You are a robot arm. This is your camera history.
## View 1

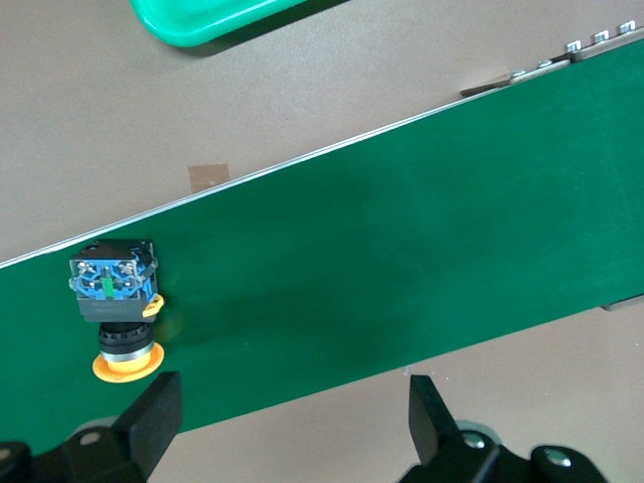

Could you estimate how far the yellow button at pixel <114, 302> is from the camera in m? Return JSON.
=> {"answer_m": 0.215}
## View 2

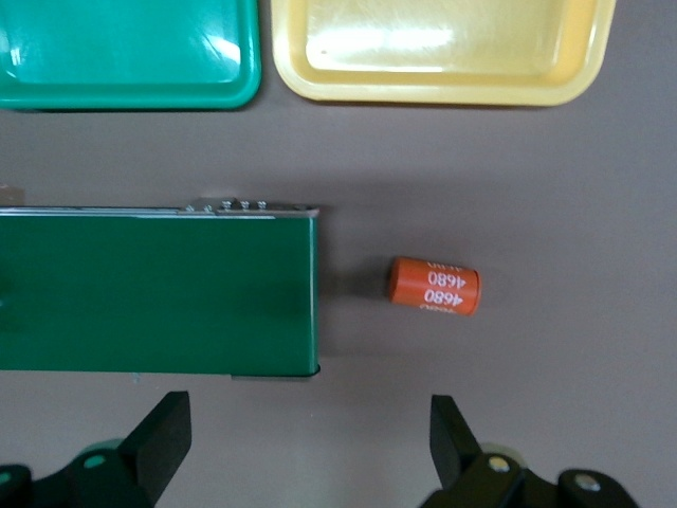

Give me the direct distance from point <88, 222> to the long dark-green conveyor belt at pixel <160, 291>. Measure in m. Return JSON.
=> {"answer_m": 0.079}
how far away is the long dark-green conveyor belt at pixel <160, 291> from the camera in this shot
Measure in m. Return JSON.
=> {"answer_m": 0.350}
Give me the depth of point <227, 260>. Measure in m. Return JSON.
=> {"answer_m": 0.341}
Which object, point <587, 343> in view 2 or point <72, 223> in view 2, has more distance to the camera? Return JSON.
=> {"answer": "point <587, 343> in view 2"}
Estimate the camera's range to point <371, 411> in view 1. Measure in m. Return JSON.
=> {"answer_m": 0.354}
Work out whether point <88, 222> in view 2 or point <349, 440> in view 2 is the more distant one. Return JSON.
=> {"answer": "point <349, 440> in view 2"}
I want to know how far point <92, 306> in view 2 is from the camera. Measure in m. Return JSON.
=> {"answer_m": 0.356}
